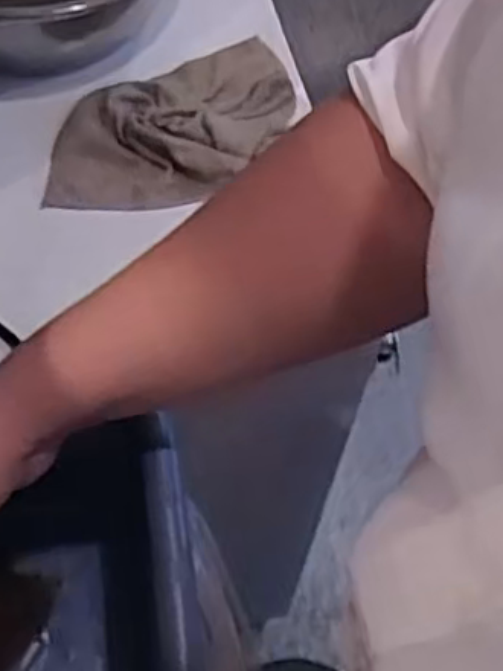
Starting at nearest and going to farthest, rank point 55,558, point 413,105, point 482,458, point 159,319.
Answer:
point 482,458 < point 413,105 < point 159,319 < point 55,558

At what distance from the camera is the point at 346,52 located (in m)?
2.263

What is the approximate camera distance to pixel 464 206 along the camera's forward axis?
275mm

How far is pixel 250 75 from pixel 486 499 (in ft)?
1.976

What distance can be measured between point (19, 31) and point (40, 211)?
14.6 centimetres

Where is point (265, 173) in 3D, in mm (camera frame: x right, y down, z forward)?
(7, -72, 426)

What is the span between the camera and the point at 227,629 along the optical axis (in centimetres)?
66.8

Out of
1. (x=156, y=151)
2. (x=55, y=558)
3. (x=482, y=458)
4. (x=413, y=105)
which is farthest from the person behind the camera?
(x=156, y=151)

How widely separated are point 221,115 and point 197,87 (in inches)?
1.54

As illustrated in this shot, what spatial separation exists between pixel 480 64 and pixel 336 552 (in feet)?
3.881

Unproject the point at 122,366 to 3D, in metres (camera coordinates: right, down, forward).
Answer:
(-0.059, 0.014, 0.445)

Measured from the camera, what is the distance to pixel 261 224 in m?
0.420

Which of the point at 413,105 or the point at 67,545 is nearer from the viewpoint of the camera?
the point at 413,105

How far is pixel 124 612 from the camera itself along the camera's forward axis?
0.655m

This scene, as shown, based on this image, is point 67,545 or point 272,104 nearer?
point 67,545

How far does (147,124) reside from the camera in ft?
2.406

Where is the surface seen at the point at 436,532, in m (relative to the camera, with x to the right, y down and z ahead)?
(0.045, 0.047, 0.250)

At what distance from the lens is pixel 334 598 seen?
4.422 feet

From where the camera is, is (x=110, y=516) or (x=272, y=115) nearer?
(x=110, y=516)

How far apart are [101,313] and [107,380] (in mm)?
31

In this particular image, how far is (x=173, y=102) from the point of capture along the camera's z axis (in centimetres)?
74.6

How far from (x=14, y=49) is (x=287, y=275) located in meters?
0.425

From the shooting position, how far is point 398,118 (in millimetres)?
396
